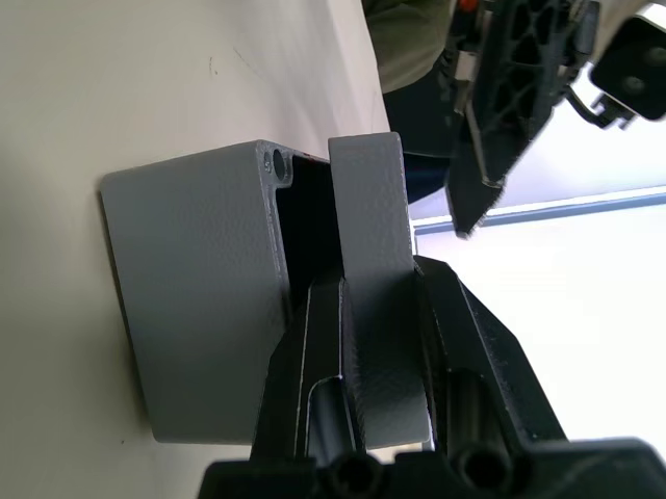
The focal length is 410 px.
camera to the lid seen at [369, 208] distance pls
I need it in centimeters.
9.4
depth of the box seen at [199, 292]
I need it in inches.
3.8
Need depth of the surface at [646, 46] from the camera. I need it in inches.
6.5
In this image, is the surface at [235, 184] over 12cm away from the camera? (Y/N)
N
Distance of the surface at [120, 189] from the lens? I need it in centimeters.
9.6
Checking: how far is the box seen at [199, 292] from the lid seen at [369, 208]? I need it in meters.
0.044
